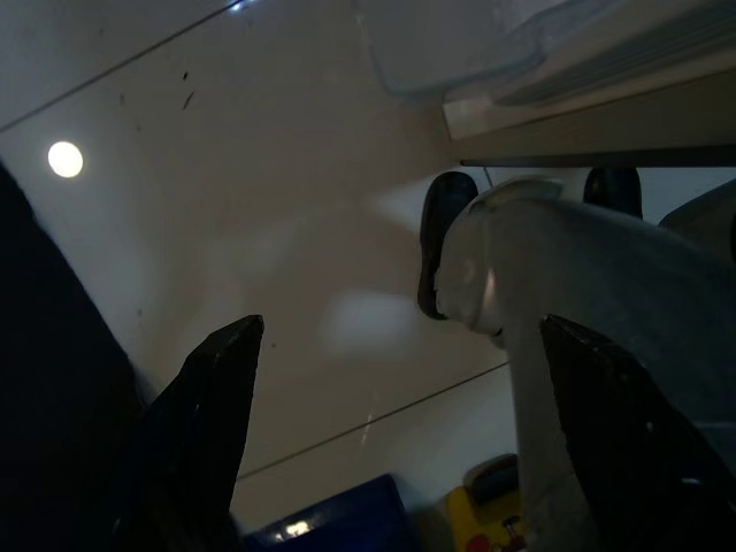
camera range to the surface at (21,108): 545 mm
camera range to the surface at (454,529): 644 mm
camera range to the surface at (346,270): 603 mm
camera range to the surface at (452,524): 655 mm
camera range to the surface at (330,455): 668 mm
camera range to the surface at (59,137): 553 mm
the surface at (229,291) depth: 605 mm
